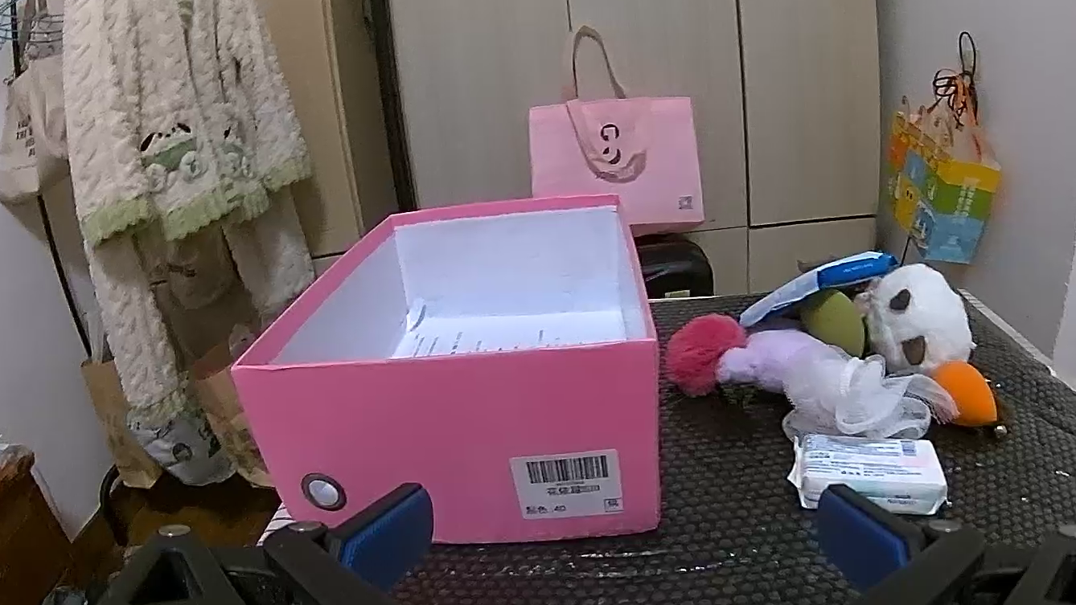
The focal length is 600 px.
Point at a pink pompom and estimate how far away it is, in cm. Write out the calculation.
Position in the image: (693, 351)
Edges: (677, 386), (725, 314)
Span in the image = sqrt((725 - 677)^2 + (386 - 314)^2) = 87 px
Physical span ≈ 6.0 cm
Depth = focal length * physical span / span in the image = 600 * 6.0 / 87 = 41.4 cm
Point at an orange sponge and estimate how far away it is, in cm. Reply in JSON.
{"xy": [962, 380], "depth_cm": 34.8}
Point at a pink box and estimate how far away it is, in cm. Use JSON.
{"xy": [474, 355], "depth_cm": 25.1}
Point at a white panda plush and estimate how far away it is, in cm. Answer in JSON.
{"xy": [917, 322], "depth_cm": 37.3}
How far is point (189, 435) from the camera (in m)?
1.05
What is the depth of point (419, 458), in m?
0.27
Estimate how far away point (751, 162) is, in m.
1.24
